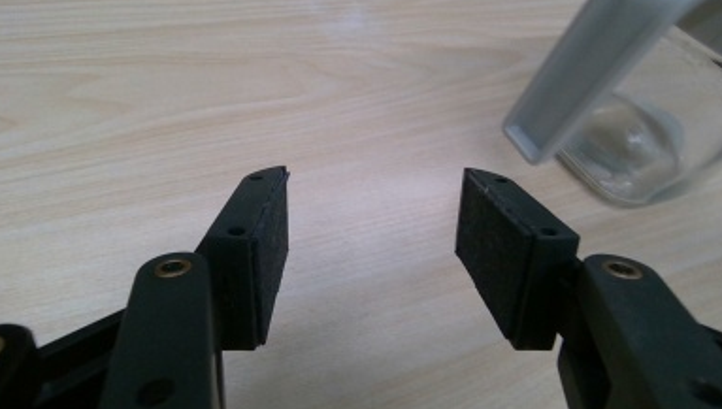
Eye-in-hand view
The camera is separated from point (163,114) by 168 millimeters.
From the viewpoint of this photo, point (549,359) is 135 millimeters away.
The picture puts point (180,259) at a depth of 72 millimeters.
